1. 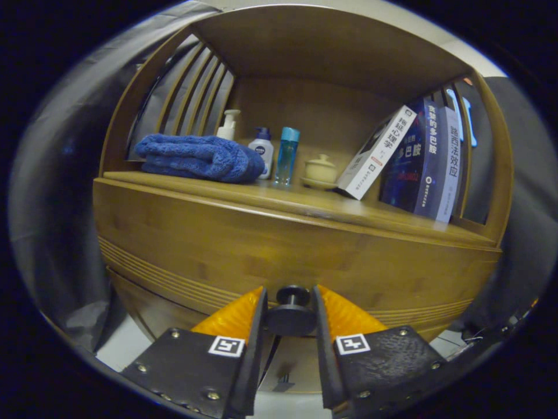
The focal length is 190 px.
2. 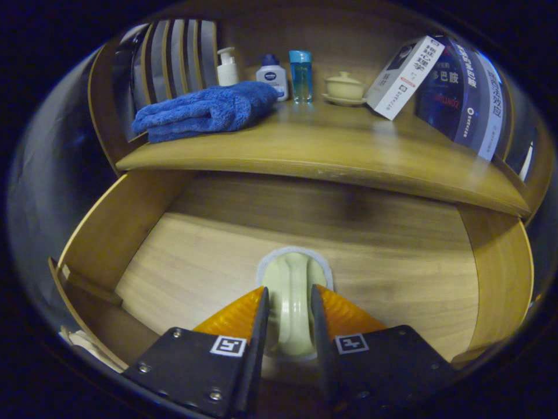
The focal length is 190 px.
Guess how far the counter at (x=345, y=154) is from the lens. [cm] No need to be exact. It's 13 cm away.
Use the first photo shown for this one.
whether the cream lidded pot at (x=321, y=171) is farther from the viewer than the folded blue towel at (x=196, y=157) yep
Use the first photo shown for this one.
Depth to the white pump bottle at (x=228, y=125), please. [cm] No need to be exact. 40 cm from the camera.
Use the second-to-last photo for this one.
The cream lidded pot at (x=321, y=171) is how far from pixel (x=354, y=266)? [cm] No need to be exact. About 27 cm apart.
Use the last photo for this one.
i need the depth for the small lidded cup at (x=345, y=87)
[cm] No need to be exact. The camera is 24 cm from the small lidded cup at (x=345, y=87).
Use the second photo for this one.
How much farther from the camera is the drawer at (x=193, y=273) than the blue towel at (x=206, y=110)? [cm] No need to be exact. My estimate is 4 cm.
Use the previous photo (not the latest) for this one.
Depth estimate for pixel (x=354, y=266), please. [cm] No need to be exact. Close to 13 cm.
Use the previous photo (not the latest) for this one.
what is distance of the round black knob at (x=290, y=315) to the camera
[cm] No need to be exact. The camera is 11 cm from the round black knob at (x=290, y=315).
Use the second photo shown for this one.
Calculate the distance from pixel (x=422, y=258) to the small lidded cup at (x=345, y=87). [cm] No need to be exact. Close to 32 cm.
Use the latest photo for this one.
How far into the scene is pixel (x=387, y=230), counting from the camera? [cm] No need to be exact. Roughly 21 cm.
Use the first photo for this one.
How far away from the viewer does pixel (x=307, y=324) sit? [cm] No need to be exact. Pixel (x=307, y=324) sits about 11 cm away.
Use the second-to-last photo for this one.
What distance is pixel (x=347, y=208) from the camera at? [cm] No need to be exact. It's roughly 16 cm from the lens.
